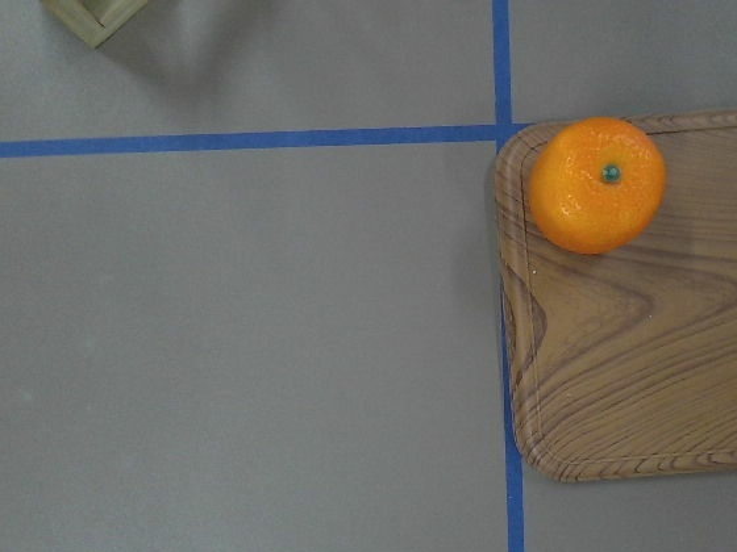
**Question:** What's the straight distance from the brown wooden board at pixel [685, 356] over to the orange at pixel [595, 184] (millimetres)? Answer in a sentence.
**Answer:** The brown wooden board at pixel [685, 356] and the orange at pixel [595, 184] sit about 125 mm from each other.

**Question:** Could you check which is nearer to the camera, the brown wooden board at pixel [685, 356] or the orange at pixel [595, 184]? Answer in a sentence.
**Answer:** Between the brown wooden board at pixel [685, 356] and the orange at pixel [595, 184], the lens is nearest to the orange.

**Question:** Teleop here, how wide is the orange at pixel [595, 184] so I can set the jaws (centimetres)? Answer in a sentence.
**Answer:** For the orange at pixel [595, 184], the width is 7.4 cm.

